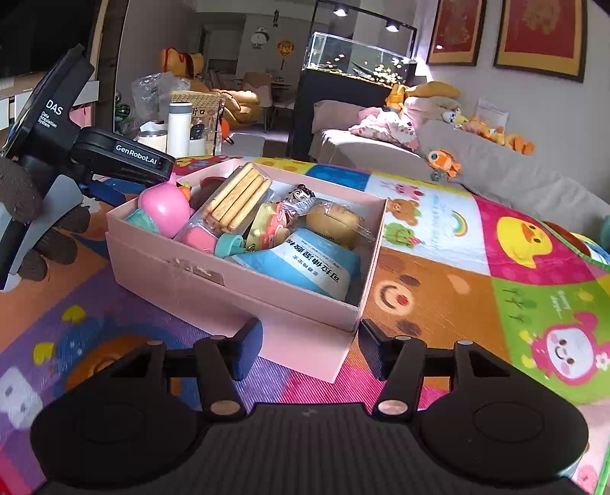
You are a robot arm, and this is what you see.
**If you stretched a string from the spot at pixel (x=481, y=205) straight to the spot at pixel (x=377, y=169), how long would it be?
[A] 4.2 inches
[B] 8.1 inches
[C] 30.3 inches
[D] 15.7 inches**
C

**Depth estimate for the spot at pixel (x=481, y=205), please.
[A] 29.8 inches
[B] 17.0 inches**
B

**Please report the distance between the lens and the spot at pixel (x=476, y=323).
[A] 10.0 inches
[B] 4.7 inches**
A

**Calculate the distance from the spot at pixel (x=444, y=200) to the spot at pixel (x=476, y=323).
[A] 16.2 inches
[B] 9.7 inches**
B

**If I drew a straight line from the spot at pixel (x=482, y=155) to the spot at pixel (x=406, y=467), how long would it be?
[A] 31.5 inches
[B] 59.0 inches**
B

**Of the spot at pixel (x=406, y=467) and the spot at pixel (x=205, y=177), which has the smaller depth?
[A] the spot at pixel (x=406, y=467)
[B] the spot at pixel (x=205, y=177)**
A

**Tell me how far into the scene the spot at pixel (x=377, y=169) sits, measured from the camera.
[A] 28.1 inches
[B] 72.6 inches
[C] 116.7 inches
[D] 45.2 inches**
D

**What distance separates the spot at pixel (x=482, y=155) from the camera?
[A] 45.4 inches
[B] 99.5 inches**
A

